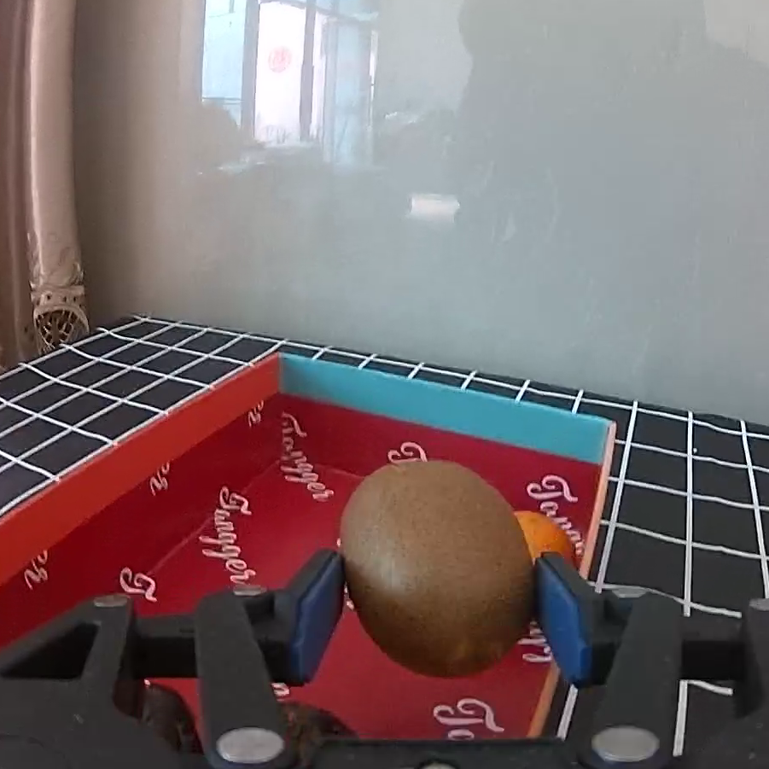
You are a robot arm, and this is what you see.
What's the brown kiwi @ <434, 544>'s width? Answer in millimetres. About 37 mm.
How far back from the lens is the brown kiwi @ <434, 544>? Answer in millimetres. About 120 mm from the camera.
